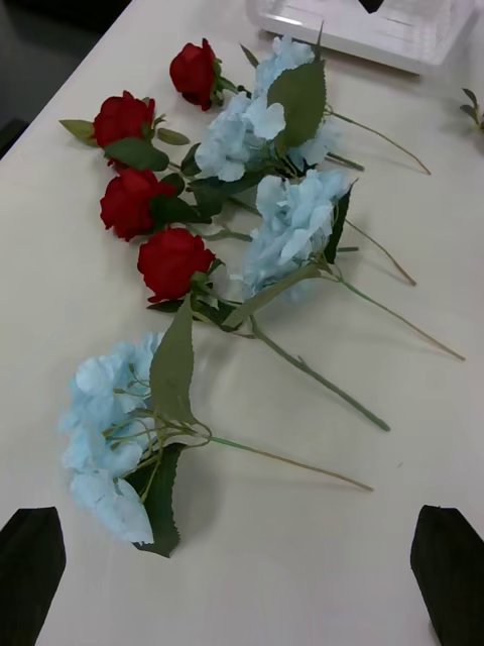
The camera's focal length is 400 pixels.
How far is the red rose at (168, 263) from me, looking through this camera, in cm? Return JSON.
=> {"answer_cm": 38.7}
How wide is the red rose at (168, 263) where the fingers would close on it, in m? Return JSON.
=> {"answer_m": 0.072}
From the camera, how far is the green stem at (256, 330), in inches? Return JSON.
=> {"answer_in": 16.8}
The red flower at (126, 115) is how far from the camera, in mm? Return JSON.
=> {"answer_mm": 459}
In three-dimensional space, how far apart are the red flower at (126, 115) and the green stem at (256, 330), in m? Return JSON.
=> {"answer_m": 0.294}
